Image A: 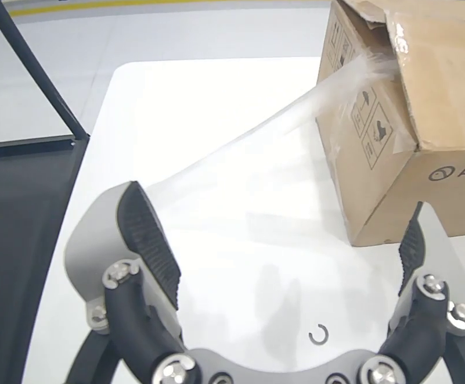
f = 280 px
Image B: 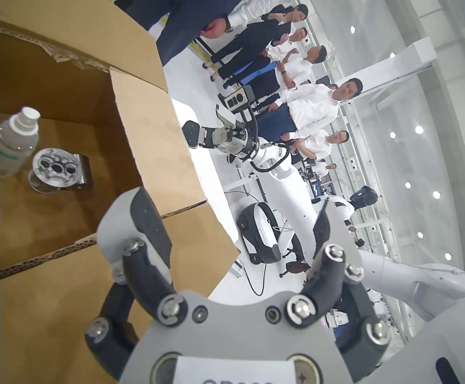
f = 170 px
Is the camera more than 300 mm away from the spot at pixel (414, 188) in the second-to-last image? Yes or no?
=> No
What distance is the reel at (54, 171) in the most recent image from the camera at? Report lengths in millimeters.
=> Looks like 226 mm.
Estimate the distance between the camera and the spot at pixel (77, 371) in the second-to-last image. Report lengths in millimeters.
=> About 79 mm.
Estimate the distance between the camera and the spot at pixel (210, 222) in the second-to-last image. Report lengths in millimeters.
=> Maybe 331 mm.
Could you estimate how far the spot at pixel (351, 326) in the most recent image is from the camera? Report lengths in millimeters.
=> Looks like 65 mm.
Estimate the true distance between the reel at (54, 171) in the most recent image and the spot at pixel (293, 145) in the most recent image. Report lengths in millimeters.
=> About 2646 mm apart.
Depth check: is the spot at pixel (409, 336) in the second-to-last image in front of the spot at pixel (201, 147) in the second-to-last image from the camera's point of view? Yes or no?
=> Yes
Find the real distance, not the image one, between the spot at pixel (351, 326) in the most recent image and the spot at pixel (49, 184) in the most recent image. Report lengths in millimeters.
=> Looks like 339 mm.
